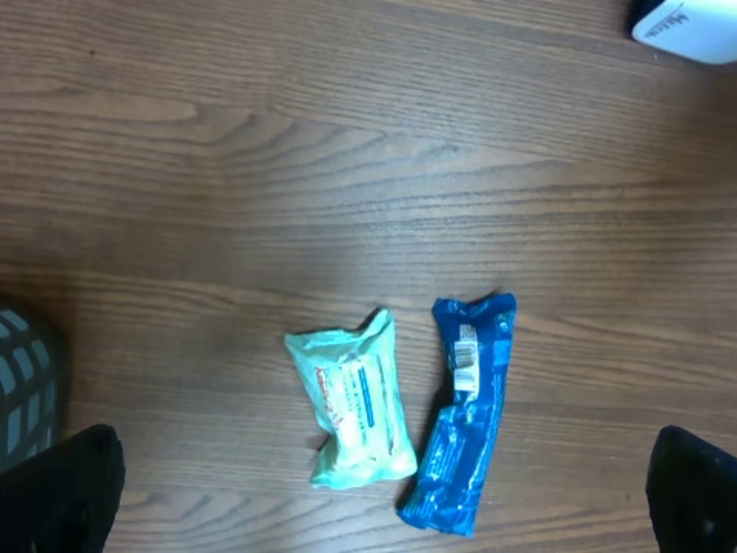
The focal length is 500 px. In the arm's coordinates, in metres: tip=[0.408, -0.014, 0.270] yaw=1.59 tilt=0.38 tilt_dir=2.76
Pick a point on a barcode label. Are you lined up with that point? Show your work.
Barcode label: at (465, 346)
Where the gripper would land: (319, 283)
Error right in the picture ≈ 0.104 m
Error up in the picture ≈ -0.043 m
Picture right, in the arm's axes = (cos(yaw), sin(yaw)) = (cos(1.59), sin(1.59)) = (-0.019, 1.000)
Picture up, in the arm's axes = (-sin(yaw), cos(yaw)) = (-1.000, -0.019)
Move = error right × picture right + error up × picture up = 0.104 × (-0.019, 1.000) + (-0.043) × (-1.000, -0.019) = (0.041, 0.105) m
New position = tip + move = (0.408, -0.014) + (0.041, 0.105) = (0.449, 0.091) m
Distance to move = √(0.041² + 0.105²) = 0.113 m
Lined up (within 0.02 m)? 0.113 ≥ 0.02, so no
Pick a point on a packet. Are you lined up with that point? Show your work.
Packet: at (343, 358)
Where the gripper would land: (319, 283)
Error right in the picture ≈ 0.015 m
Error up in the picture ≈ -0.049 m
Picture right, in the arm's axes = (cos(yaw), sin(yaw)) = (cos(1.59), sin(1.59)) = (-0.019, 1.000)
Picture up, in the arm's axes = (-sin(yaw), cos(yaw)) = (-1.000, -0.019)
Move = error right × picture right + error up × picture up = 0.015 × (-0.019, 1.000) + (-0.049) × (-1.000, -0.019) = (0.049, 0.016) m
New position = tip + move = (0.408, -0.014) + (0.049, 0.016) = (0.457, 0.002) m
Distance to move = √(0.049² + 0.016²) = 0.052 m
Lined up (within 0.02 m)? 0.052 ≥ 0.02, so no
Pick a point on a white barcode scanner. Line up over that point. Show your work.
White barcode scanner: at (711, 31)
Where the gripper would land: (319, 283)
Error right in the picture ≈ 0.269 m
Error up in the picture ≈ 0.180 m
Picture right, in the arm's axes = (cos(yaw), sin(yaw)) = (cos(1.59), sin(1.59)) = (-0.019, 1.000)
Picture up, in the arm's axes = (-sin(yaw), cos(yaw)) = (-1.000, -0.019)
Move = error right × picture right + error up × picture up = 0.269 × (-0.019, 1.000) + 0.180 × (-1.000, -0.019) = (-0.185, 0.266) m
New position = tip + move = (0.408, -0.014) + (-0.185, 0.266) = (0.223, 0.252) m
Distance to move = √((-0.185)² + 0.266²) = 0.324 m
Lined up already (within 0.02 m)? 0.324 ≥ 0.02, so no
